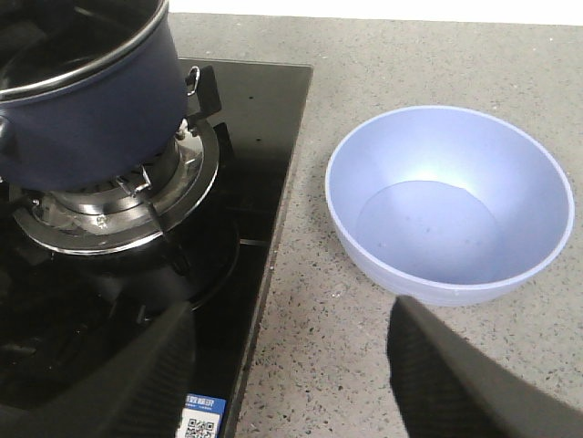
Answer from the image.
Point (394, 356) lies at roughly 11.0 centimetres from the camera.
From the lens, point (342, 203) is about 32.0 centimetres away.
When point (318, 359) and point (442, 39) are compared by camera distance, the farther is point (442, 39).
Measured from the camera, point (291, 64) is 48.9 centimetres away.
From point (291, 64) to point (441, 361) it is 44.9 centimetres.
Measured from the camera, point (441, 361) is 8.2 centimetres away.
The distance between the camera and point (230, 296) comes out to 32.0 centimetres.
